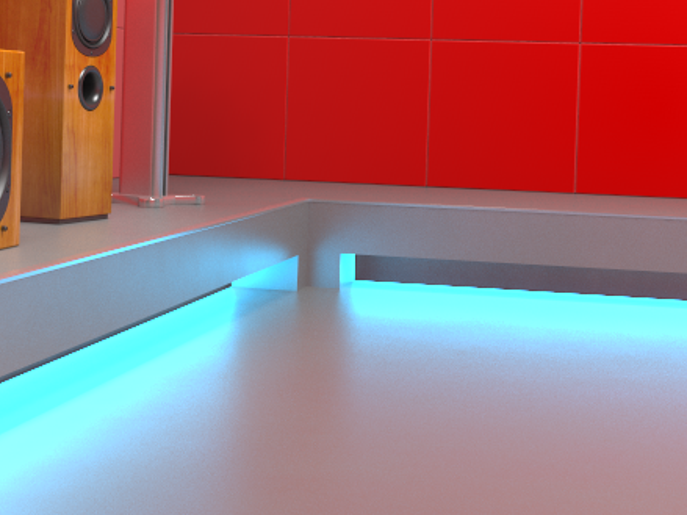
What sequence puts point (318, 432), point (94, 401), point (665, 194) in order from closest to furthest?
point (318, 432) < point (94, 401) < point (665, 194)

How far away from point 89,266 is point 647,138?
2549mm

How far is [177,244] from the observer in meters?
2.91

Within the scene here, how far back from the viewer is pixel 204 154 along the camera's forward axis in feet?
16.0

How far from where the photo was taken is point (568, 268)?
13.2 feet

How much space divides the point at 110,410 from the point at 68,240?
45 cm

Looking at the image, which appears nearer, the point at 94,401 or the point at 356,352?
the point at 94,401

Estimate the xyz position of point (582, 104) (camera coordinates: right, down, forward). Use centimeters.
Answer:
(79, -51, 456)

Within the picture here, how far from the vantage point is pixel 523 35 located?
458 centimetres

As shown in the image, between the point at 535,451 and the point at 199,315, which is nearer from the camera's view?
the point at 535,451

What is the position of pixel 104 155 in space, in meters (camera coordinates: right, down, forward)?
(-0.54, -0.23, 3.14)

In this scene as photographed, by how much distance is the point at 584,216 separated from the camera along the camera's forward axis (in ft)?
12.5

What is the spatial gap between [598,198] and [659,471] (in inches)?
94.3

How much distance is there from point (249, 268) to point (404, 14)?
61.1 inches

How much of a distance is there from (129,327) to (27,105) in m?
0.57

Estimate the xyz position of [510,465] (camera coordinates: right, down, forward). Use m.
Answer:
(0.25, 0.31, 2.12)

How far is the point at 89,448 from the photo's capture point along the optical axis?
2148 millimetres

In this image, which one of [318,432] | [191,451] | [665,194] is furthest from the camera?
[665,194]

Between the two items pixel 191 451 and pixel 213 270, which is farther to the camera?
pixel 213 270

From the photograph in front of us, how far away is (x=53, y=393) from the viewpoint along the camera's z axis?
8.26ft

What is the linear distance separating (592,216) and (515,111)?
0.90 metres

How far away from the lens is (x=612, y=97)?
4.54 metres

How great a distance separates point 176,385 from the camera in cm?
261
